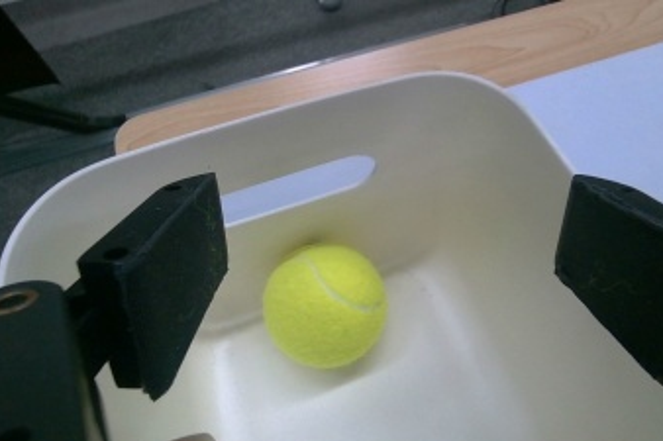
estimated depth of the tennis ball (m) ... 0.211
breadth of the tennis ball (m) ... 0.064
